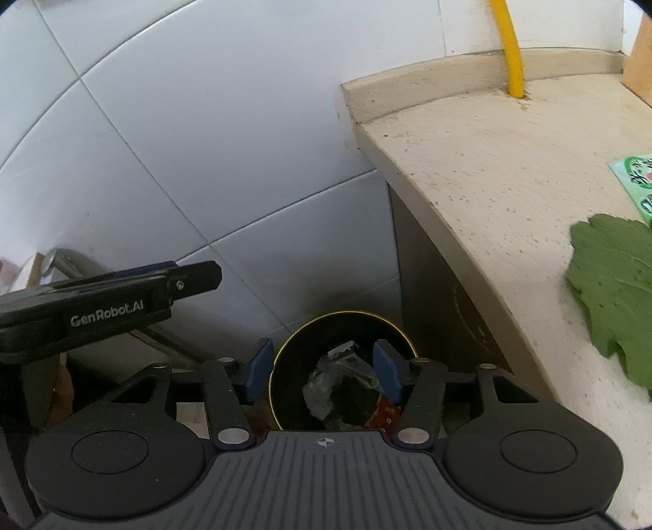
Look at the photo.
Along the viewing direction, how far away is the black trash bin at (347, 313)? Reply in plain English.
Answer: The distance from the camera to the black trash bin at (347, 313) is 0.477 meters.
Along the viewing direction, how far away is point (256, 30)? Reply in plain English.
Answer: The distance from the camera to point (256, 30) is 0.184 meters.
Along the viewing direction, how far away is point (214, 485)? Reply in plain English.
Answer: The distance from the camera to point (214, 485) is 0.042 meters.
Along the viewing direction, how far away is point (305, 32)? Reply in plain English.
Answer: The distance from the camera to point (305, 32) is 0.197 meters.
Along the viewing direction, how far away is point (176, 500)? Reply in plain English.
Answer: The distance from the camera to point (176, 500) is 0.037 meters.
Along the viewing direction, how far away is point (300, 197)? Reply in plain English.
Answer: The distance from the camera to point (300, 197) is 0.340 meters.
